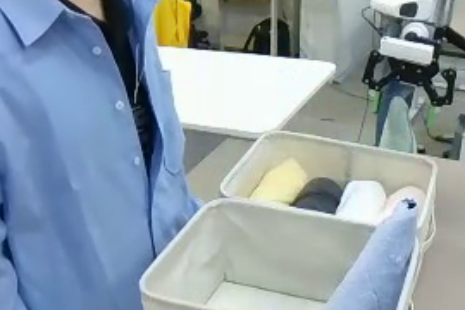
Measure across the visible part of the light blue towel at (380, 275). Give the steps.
Physical span ≈ 6.1 cm
Endpoints: (356, 260), (401, 289)
Apparent span = √((401 - 356)² + (289 - 260)²) = 54 px
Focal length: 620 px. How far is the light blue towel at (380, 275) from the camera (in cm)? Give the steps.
Distance = focal length × physical span / apparent span = 620 × 6.1 / 54 = 70.0 cm
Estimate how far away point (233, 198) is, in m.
0.820
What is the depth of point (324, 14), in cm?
400.1
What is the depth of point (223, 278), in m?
0.883
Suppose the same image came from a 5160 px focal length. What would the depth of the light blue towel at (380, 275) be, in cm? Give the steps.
Distance = focal length × physical span / apparent span = 5160 × 6.1 / 54 = 582.9 cm
